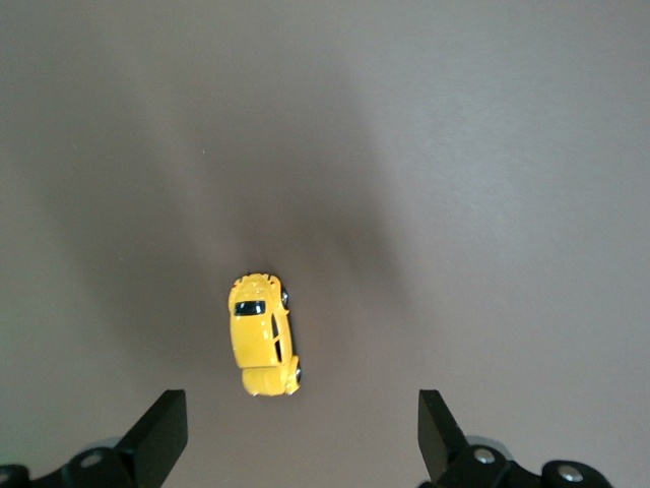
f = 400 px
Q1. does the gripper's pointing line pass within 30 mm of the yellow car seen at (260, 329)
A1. No.

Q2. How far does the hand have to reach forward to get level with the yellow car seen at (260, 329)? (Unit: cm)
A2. Roughly 13.7 cm.

